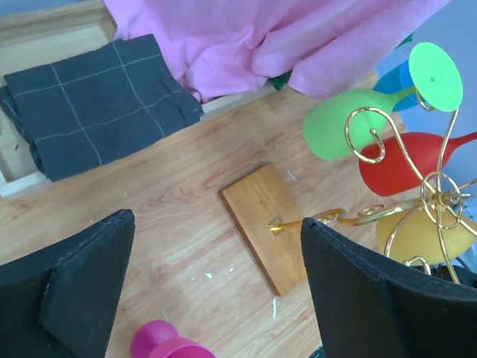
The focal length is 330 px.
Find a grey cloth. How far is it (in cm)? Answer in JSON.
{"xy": [91, 108], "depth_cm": 47.8}
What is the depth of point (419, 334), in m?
0.060
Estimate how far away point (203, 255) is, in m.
0.546
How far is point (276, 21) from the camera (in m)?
0.485
